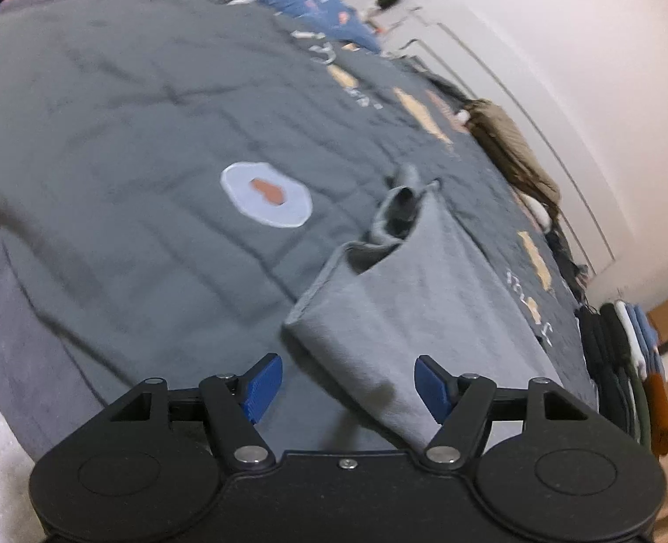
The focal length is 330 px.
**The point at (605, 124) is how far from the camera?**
123.2 centimetres

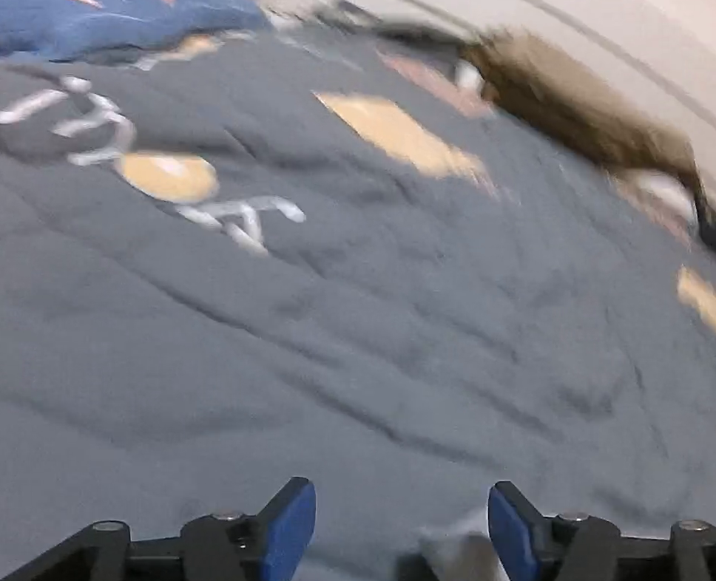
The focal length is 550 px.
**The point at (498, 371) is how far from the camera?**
31.0 centimetres

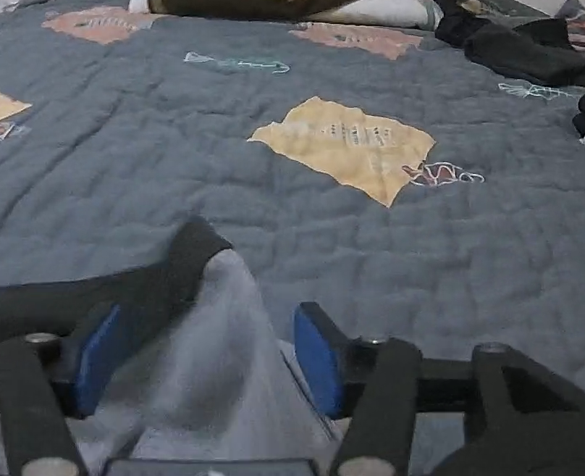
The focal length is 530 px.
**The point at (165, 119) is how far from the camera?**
65.0 centimetres

